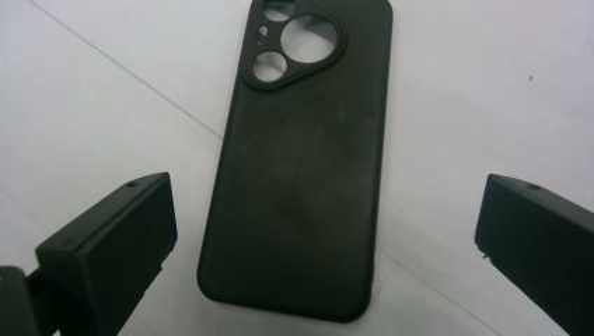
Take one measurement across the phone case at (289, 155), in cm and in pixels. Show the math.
True span ≈ 7.7 cm
Opposite edges: (221, 150), (380, 162)
Span in pixels = √((380 − 221)² + (162 − 150)²) = 159 px
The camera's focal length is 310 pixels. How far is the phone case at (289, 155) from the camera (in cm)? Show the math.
Distance from the camera = focal length × true span ÷ span in pixels = 310 × 7.7 ÷ 159 = 15.0 cm
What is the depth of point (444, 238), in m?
0.138
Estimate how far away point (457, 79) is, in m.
0.156
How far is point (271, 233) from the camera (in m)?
0.139
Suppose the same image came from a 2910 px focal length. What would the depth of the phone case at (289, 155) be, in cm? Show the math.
Distance from the camera = focal length × true span ÷ span in pixels = 2910 × 7.7 ÷ 159 = 140.9 cm
